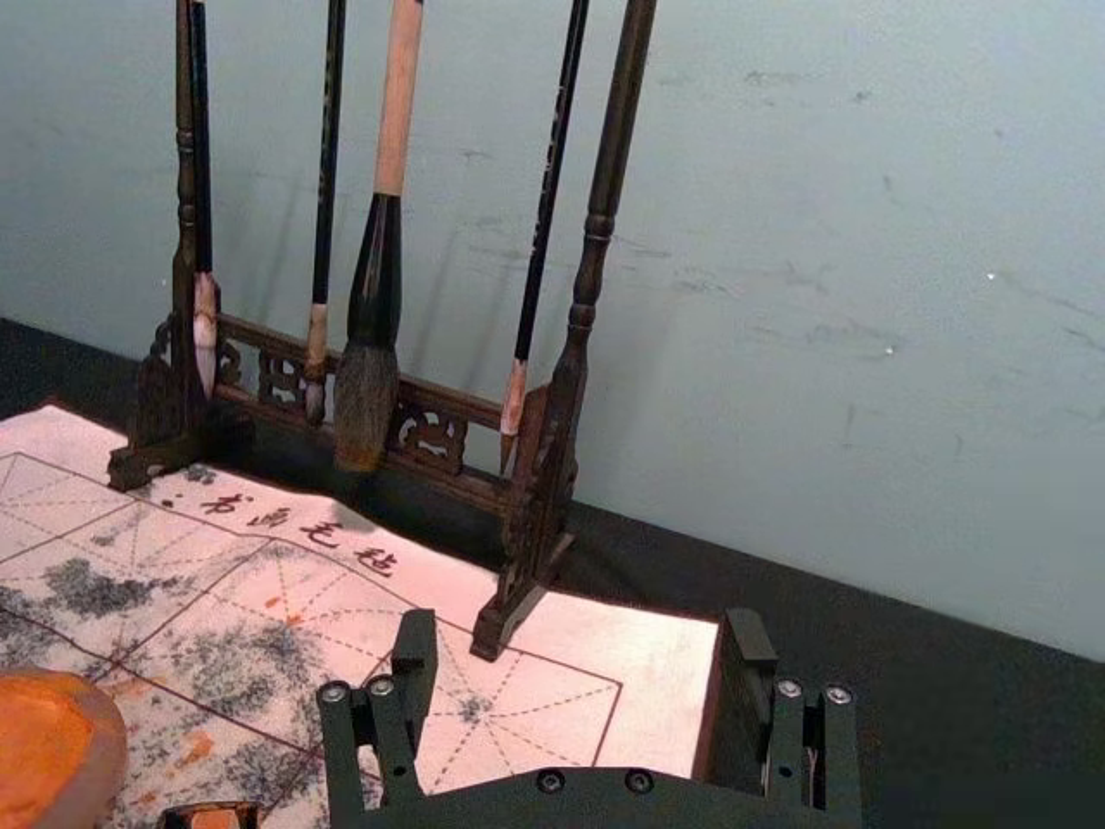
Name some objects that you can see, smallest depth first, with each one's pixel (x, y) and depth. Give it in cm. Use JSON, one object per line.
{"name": "white calligraphy felt mat", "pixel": [213, 607], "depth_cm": 32.1}
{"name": "calligraphy brush", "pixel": [366, 379], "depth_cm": 33.4}
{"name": "calligraphy brush", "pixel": [204, 284], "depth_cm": 38.3}
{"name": "wooden brush stand", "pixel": [173, 427], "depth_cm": 42.3}

